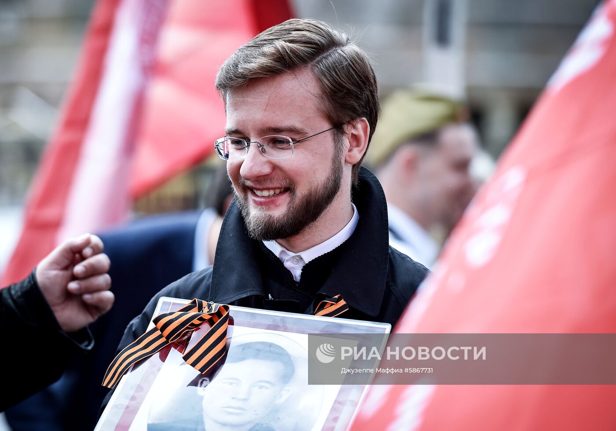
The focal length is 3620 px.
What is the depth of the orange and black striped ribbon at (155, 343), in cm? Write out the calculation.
Edge pixels: (107, 368), (226, 349)
Actual size ≈ 13.3 cm
Size in the image = √((226 − 107)² + (368 − 349)²) = 121 px
Distance from the camera = focal length × actual size ÷ size in the image = 3620 × 13.3 ÷ 121 = 397.9 cm
